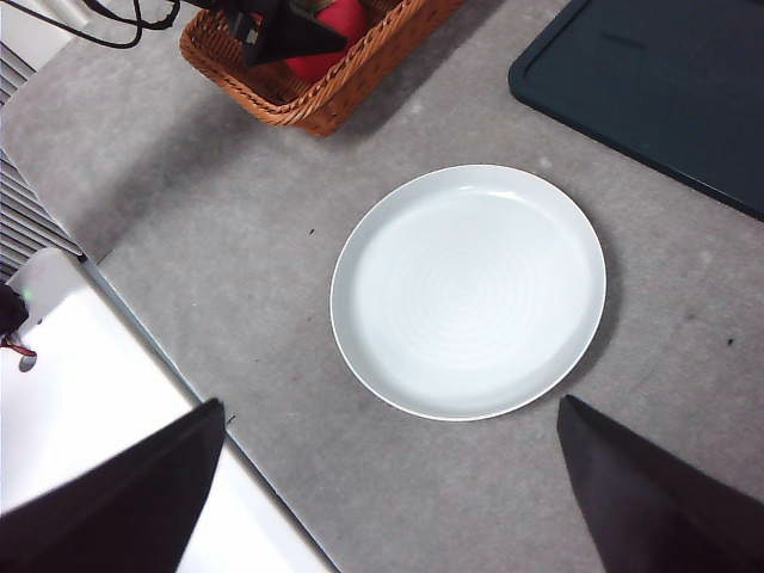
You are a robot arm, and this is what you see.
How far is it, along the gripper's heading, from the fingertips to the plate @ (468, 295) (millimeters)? ~240 mm.
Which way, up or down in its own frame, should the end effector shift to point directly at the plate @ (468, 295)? Down.
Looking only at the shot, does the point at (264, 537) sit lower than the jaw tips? Yes.
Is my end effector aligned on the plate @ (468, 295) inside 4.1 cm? No.
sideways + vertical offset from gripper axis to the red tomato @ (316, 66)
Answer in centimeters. Left: 6.4 cm, then up: 8.0 cm.
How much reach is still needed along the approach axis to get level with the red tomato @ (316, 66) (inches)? ~15.7 in.
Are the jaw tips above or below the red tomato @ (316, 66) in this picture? Below.
